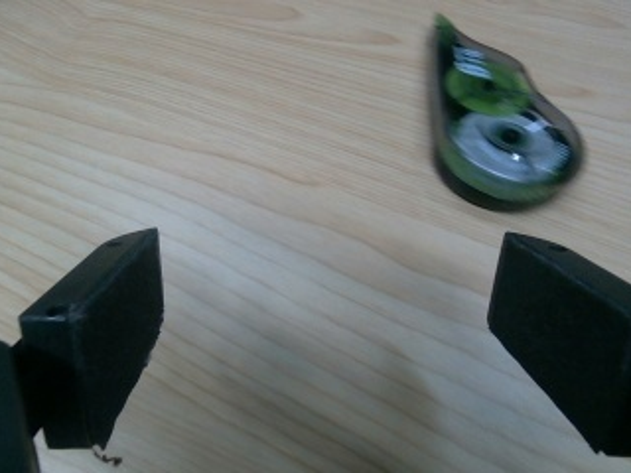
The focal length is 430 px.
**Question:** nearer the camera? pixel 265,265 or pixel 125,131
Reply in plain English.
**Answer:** Looks like pixel 265,265.

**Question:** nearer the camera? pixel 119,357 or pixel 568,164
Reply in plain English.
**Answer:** Looks like pixel 119,357.

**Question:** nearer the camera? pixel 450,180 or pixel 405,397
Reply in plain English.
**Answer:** Looks like pixel 405,397.

